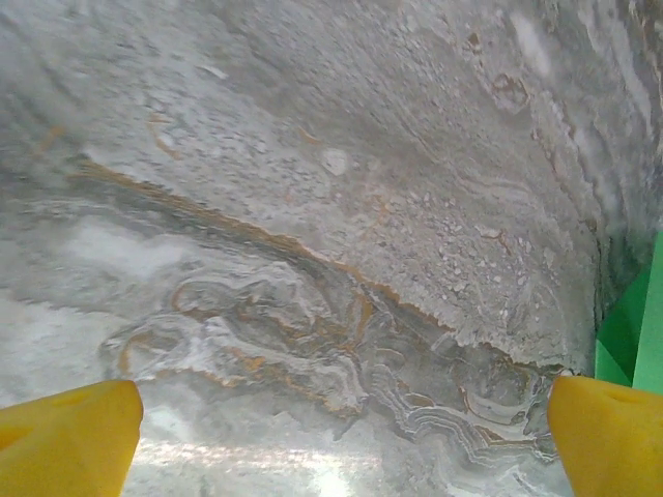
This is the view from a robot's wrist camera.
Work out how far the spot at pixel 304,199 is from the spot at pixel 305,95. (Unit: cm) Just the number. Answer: 3.9
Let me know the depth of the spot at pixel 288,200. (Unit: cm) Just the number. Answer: 15.5
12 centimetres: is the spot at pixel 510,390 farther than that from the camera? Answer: Yep.
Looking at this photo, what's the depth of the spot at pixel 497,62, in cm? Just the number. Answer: 18.4
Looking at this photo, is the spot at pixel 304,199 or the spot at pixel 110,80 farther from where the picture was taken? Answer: spot at pixel 304,199
